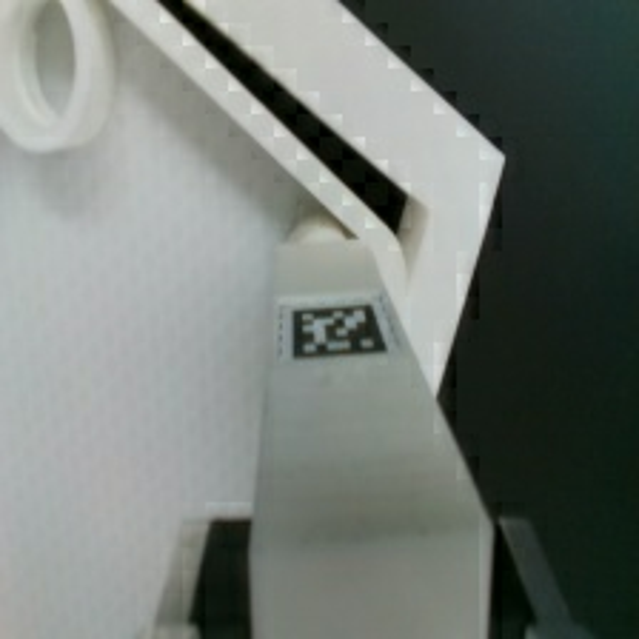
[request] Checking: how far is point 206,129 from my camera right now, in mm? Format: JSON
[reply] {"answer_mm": 171}
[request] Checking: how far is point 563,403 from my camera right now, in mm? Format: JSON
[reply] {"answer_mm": 202}
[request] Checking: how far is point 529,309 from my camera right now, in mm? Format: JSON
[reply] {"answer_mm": 195}
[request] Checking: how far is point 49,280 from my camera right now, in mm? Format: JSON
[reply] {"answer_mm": 173}
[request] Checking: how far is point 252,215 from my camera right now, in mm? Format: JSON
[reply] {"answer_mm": 177}
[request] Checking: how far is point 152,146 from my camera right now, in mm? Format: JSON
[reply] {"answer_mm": 170}
